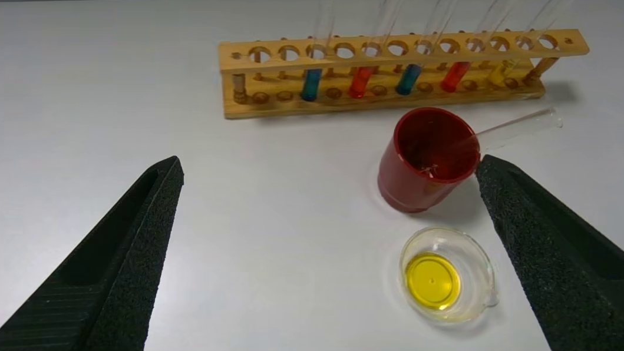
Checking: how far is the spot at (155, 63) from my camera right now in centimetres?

48.7 cm.

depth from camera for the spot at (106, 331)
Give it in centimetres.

7.0 cm.

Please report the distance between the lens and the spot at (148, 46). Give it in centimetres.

49.9 cm.

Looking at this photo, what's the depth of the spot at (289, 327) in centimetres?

35.4 cm.

